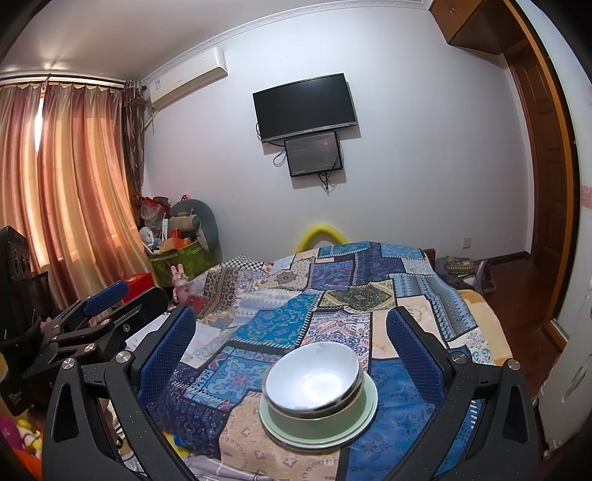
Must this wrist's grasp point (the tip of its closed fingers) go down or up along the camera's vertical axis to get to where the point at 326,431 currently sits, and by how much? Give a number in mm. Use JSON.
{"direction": "down", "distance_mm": 219}

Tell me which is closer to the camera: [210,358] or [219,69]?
[210,358]

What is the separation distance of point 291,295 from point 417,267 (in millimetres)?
509

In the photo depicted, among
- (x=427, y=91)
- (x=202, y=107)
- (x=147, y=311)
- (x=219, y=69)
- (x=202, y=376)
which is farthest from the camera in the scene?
(x=202, y=107)

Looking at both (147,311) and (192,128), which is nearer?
(147,311)

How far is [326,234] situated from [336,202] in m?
0.26

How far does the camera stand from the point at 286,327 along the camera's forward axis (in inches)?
23.49

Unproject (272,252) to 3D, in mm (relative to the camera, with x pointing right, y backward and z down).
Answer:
(-149, -1953, 59)

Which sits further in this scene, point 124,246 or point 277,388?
point 124,246

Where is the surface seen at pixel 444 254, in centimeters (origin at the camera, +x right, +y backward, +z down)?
(130.1, -160.3, 7.1)

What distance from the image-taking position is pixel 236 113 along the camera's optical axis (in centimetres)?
164.5

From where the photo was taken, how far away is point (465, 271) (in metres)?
1.24

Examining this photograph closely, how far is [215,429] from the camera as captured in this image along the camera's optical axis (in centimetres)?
29.0

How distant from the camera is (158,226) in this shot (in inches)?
72.65

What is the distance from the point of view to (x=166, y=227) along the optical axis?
5.867 ft

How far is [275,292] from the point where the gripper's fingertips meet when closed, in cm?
76.2

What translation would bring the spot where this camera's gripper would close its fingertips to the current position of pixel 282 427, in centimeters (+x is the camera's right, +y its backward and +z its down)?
(-1.2, -12.9, 23.1)

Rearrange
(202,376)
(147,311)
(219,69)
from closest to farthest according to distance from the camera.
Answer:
1. (147,311)
2. (202,376)
3. (219,69)

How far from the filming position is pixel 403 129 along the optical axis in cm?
139.7

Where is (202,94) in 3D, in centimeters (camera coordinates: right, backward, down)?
(-78.9, -164.2, -137.5)

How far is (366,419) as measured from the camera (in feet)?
0.82

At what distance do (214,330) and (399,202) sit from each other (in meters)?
1.51

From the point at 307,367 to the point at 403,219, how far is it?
5.185 ft

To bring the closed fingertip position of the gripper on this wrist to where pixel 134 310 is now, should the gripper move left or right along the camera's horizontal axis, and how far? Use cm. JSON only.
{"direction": "left", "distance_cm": 9.6}

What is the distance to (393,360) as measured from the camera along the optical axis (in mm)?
374

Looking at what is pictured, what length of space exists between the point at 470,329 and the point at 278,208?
5.309ft

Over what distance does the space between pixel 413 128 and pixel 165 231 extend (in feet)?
7.14
